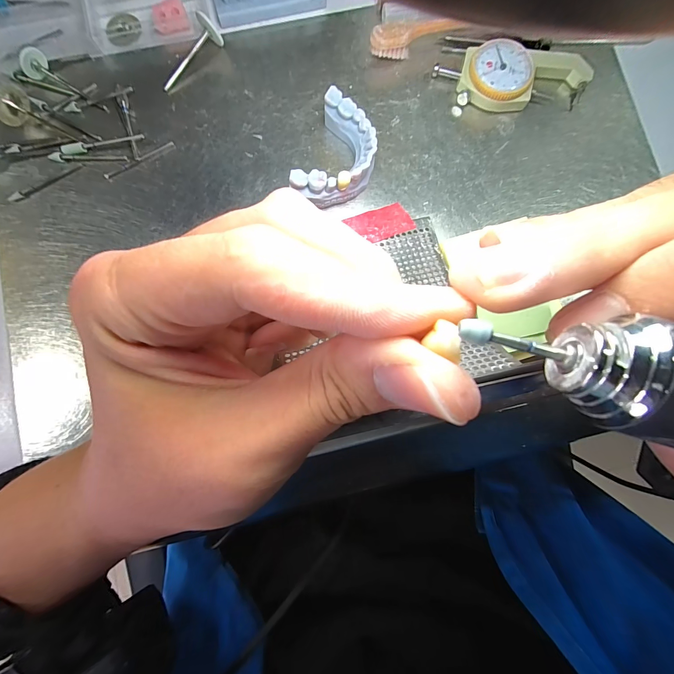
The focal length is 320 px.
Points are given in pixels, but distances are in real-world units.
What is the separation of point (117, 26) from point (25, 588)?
29.7cm

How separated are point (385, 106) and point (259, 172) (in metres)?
0.090

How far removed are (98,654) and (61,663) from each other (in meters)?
0.011

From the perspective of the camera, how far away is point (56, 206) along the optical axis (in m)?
0.187

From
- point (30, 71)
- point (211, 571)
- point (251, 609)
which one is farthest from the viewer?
point (211, 571)

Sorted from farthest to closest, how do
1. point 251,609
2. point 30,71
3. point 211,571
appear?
1. point 211,571
2. point 251,609
3. point 30,71

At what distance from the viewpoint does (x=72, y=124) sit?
19.1 centimetres

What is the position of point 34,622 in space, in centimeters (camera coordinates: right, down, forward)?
(-11.0, 10.4, 11.4)

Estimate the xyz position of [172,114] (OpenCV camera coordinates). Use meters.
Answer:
(-0.101, -0.137, 0.195)

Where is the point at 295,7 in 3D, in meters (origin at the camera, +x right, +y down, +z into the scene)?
(-0.027, -0.213, 0.204)

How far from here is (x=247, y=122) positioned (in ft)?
0.635

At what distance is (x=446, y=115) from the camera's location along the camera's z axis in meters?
0.197

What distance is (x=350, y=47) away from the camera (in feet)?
0.662

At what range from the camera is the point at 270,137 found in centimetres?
19.3

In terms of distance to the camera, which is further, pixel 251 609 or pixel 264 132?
pixel 251 609

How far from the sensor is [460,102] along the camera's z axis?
197mm

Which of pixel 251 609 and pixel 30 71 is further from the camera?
pixel 251 609

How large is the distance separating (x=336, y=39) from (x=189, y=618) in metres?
0.441

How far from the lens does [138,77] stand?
199 mm

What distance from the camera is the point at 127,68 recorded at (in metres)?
0.200

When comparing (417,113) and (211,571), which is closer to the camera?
(417,113)

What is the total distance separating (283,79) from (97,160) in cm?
12.3

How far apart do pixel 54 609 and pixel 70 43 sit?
0.304 m
